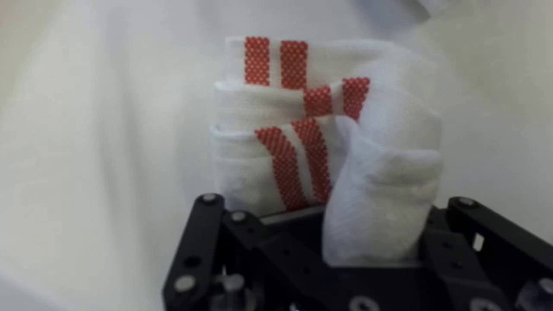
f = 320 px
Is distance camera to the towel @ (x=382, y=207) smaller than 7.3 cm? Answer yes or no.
no
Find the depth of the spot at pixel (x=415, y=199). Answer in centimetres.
10.8 cm
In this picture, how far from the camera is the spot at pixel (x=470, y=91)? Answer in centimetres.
16.5 cm
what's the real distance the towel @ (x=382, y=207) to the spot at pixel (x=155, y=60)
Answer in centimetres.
13.8 cm
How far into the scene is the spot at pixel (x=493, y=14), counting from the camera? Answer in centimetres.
16.4 cm
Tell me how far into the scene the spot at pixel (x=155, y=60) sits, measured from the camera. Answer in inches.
6.7 in
